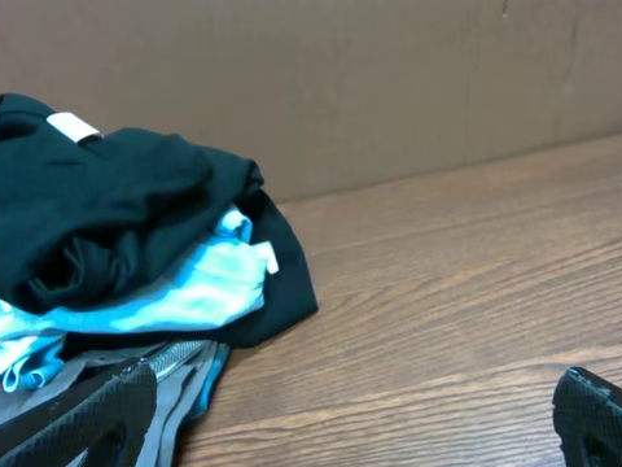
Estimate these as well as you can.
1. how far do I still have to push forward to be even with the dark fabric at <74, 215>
0.157 m.
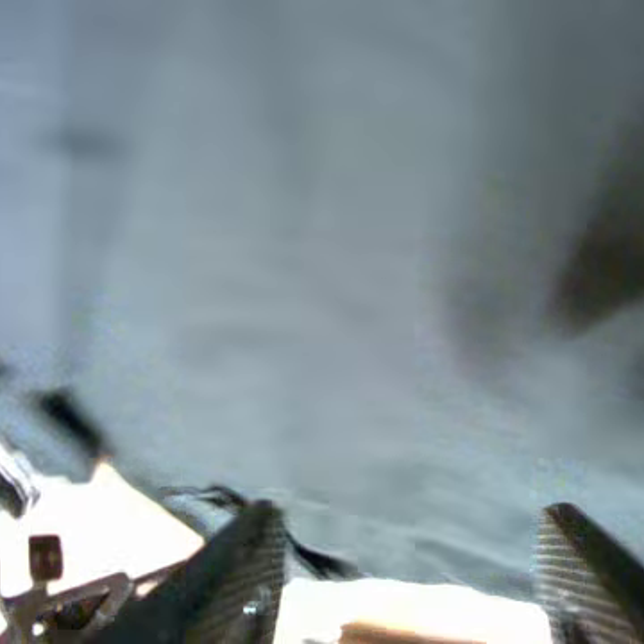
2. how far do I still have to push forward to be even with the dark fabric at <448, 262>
0.041 m.
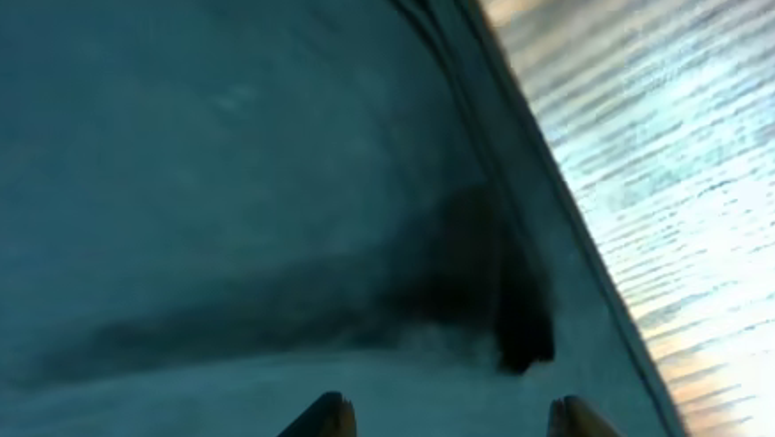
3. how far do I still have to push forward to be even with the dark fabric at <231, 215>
0.076 m.
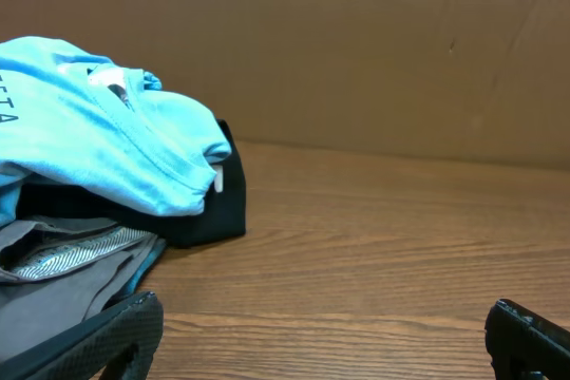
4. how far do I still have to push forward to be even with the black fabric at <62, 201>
0.171 m.
